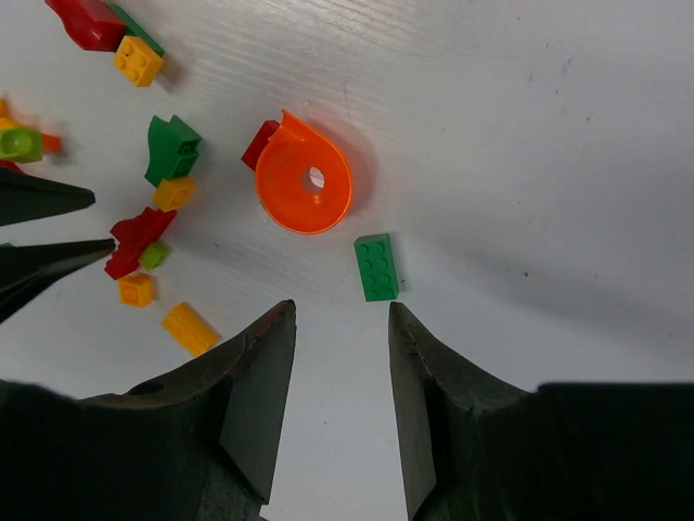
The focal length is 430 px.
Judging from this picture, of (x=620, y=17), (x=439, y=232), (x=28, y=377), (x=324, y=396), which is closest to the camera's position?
(x=620, y=17)

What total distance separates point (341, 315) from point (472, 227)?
0.277 feet

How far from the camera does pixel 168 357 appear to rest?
0.917 ft

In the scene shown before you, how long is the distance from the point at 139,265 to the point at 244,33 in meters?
0.148

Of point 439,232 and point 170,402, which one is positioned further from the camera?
point 439,232

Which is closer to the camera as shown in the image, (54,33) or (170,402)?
(170,402)

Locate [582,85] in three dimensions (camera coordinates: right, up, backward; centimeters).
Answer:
(9.0, 6.9, -16.7)

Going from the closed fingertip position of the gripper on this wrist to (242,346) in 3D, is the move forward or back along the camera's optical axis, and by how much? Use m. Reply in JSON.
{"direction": "back", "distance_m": 0.050}

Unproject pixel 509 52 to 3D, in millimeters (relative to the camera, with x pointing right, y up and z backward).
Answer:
(62, 83, -170)

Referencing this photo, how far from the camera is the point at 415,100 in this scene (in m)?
0.186

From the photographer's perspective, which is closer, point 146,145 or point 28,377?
point 146,145

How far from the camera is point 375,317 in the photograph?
22.8 cm

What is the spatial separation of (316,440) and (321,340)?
7.4cm

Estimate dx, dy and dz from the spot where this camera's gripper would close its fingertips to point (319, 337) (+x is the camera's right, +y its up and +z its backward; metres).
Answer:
(-0.015, -0.026, -0.092)

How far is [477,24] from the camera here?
17.0 centimetres

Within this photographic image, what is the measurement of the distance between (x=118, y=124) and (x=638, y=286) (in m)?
0.272

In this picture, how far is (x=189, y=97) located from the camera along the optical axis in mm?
214

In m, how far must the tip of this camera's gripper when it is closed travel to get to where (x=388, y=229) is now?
0.072

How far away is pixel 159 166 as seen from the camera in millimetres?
214

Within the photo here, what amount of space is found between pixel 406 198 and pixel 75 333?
254 millimetres

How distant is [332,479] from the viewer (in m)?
0.277

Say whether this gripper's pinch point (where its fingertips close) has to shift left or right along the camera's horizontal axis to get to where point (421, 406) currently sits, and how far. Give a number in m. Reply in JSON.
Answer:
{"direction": "right", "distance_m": 0.017}

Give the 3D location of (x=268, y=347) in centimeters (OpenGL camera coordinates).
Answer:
(-2.2, -2.2, -10.7)

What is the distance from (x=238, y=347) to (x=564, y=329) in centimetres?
16.4

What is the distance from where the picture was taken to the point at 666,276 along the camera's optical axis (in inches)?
7.17

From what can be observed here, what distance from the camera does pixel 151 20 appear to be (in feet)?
0.676

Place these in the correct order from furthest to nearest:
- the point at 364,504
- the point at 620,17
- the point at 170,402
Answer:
the point at 364,504
the point at 620,17
the point at 170,402
